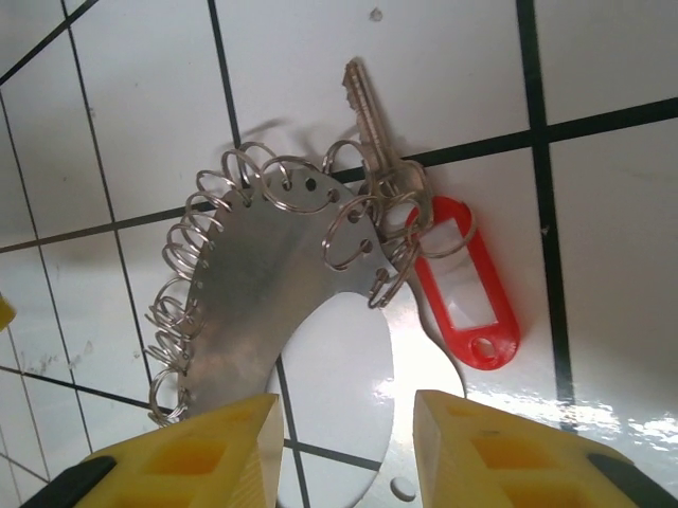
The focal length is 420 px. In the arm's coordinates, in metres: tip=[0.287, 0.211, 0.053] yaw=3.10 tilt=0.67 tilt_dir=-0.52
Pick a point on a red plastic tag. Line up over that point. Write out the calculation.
Red plastic tag: at (466, 282)
Where the gripper would land: (424, 351)
Offset right in the picture ~ 0.013 m
Offset up in the picture ~ 0.023 m
Picture right, in the arm's axes = (cos(yaw), sin(yaw)) = (cos(3.10), sin(3.10)) = (-0.999, 0.042)
Picture up, in the arm's axes = (-sin(yaw), cos(yaw)) = (-0.042, -0.999)
Move = offset right * picture right + offset up * picture up = 0.013 * (-0.999, 0.042) + 0.023 * (-0.042, -0.999) = (-0.014, -0.022) m
New position = tip + move = (0.287, 0.211) + (-0.014, -0.022) = (0.273, 0.189) m
Length of the move = sqrt((-0.014)**2 + (-0.022)**2) = 0.026 m
Lined up to begin with (within 0.02 m)? 0.026 >= 0.02, so no
